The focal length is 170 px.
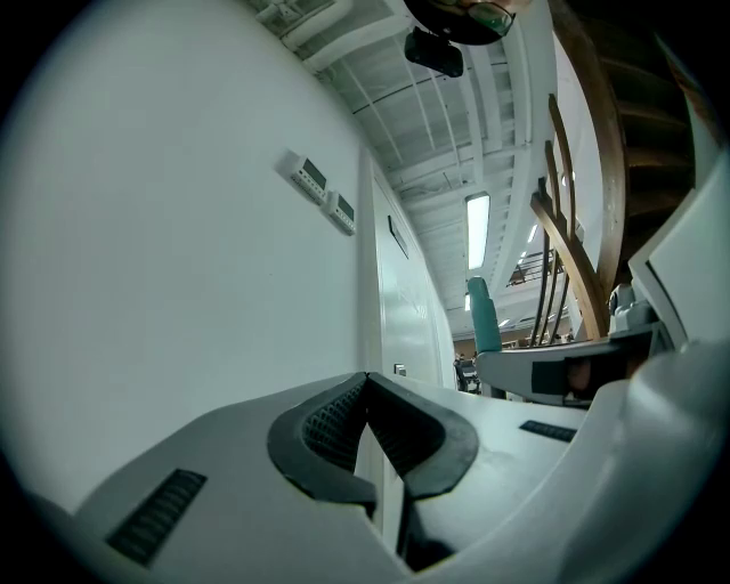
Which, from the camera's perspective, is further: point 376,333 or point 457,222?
point 457,222

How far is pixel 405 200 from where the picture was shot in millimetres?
1528

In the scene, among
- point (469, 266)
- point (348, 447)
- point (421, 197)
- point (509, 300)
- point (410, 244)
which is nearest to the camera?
point (348, 447)

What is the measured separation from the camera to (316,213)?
310 mm

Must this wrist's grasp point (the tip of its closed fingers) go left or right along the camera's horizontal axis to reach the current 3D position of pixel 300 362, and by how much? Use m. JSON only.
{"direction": "left", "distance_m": 0.091}

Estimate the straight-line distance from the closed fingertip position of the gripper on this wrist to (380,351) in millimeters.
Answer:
263

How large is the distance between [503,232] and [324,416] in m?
2.994

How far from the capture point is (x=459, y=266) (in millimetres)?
2778

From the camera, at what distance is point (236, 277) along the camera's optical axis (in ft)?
0.522

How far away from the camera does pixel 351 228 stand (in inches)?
15.72

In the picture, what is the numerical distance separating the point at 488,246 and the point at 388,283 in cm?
270.3

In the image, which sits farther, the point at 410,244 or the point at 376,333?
the point at 410,244

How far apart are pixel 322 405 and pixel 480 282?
0.164 m

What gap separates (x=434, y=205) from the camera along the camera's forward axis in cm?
169.9

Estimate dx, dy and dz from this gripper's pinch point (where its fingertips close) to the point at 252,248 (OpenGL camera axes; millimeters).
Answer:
(-140, 104, -72)

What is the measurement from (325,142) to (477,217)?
1.521 meters

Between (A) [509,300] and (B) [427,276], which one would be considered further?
(A) [509,300]

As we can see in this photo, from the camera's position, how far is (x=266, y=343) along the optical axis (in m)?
0.174

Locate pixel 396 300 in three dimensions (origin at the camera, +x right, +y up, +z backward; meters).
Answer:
(0.121, -0.036, -0.639)

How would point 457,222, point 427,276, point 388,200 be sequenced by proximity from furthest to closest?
point 457,222 → point 427,276 → point 388,200

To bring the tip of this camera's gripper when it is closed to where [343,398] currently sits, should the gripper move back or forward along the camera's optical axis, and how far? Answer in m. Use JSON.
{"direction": "back", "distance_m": 0.029}

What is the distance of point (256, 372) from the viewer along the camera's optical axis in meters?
0.154

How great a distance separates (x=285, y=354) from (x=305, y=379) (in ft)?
0.150

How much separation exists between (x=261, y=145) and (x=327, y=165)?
0.720 feet

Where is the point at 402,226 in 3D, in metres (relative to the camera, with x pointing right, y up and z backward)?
(0.258, 0.439, -1.119)

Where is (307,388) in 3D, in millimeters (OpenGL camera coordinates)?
(-30, -52, -83)

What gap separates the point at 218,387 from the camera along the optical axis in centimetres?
11.6
